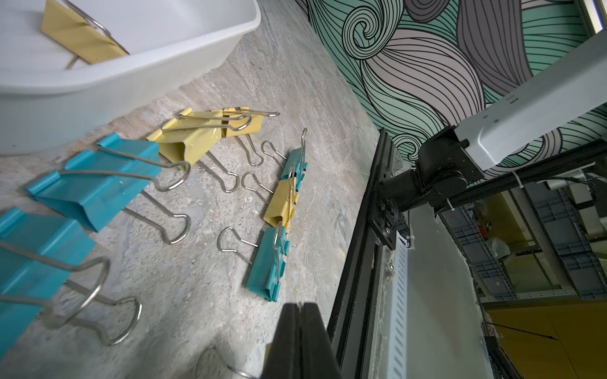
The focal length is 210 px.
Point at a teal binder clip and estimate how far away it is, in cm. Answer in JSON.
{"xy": [91, 190], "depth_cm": 10.2}
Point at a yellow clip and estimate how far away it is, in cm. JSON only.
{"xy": [66, 27], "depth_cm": 12.5}
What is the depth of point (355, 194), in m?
0.345
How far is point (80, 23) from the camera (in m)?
0.123
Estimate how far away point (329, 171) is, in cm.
31.5
